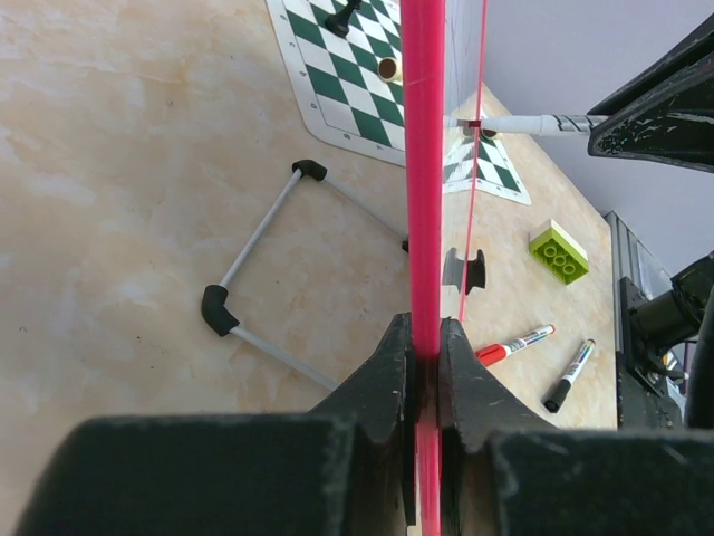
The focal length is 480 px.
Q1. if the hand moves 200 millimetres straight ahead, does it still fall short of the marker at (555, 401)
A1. No.

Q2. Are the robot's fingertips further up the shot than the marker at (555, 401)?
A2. Yes.

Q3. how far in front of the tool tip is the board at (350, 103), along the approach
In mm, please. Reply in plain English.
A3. The forward distance from the fingertips along the gripper's pointing direction to the board at (350, 103) is 313 millimetres.

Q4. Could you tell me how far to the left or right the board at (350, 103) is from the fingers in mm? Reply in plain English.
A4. With respect to the gripper tips, the lateral displacement of the board at (350, 103) is 69 millimetres to the left.

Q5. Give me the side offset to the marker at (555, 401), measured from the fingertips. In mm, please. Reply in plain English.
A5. The lateral shift required before the jaws line up with the marker at (555, 401) is 104 millimetres to the right.

